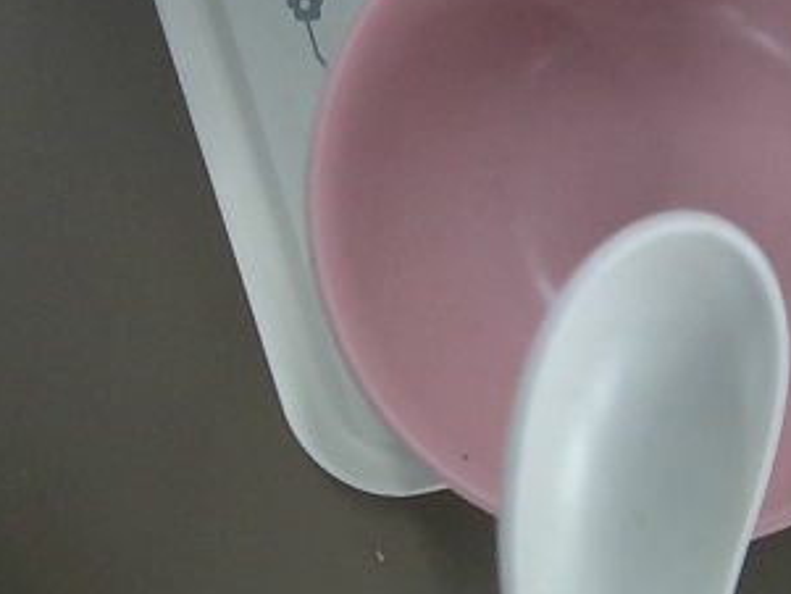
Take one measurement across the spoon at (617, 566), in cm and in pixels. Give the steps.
True size ≈ 3.6 cm
Edge pixels: (499, 548), (733, 585)
Size in the image = sqrt((733 - 499)^2 + (585 - 548)^2) = 237 px
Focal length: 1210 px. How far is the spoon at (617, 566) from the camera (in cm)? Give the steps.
Depth = focal length * true size / size in the image = 1210 * 3.6 / 237 = 18.4 cm
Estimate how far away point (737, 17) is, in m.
0.260
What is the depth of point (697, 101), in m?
0.274
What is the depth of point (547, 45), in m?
0.271
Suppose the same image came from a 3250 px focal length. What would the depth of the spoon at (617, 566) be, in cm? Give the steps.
Depth = focal length * true size / size in the image = 3250 * 3.6 / 237 = 49.4 cm
